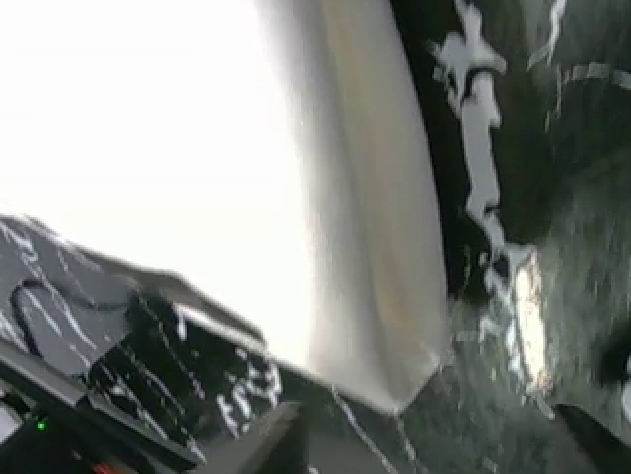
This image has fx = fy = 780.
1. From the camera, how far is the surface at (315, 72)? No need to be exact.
roughly 4in
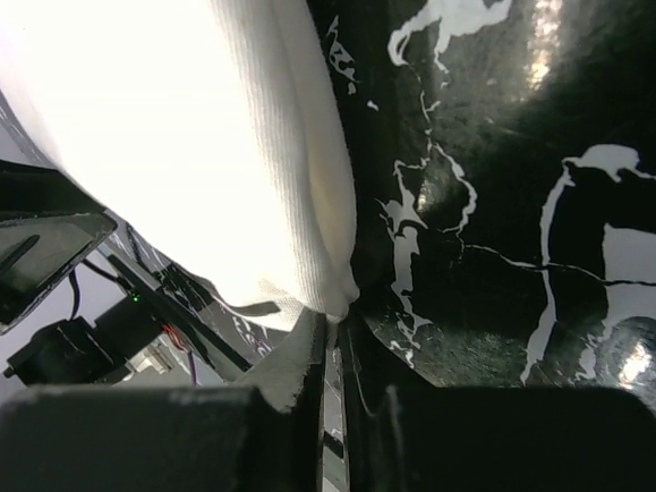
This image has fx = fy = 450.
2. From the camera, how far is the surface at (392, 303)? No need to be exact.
roughly 5in
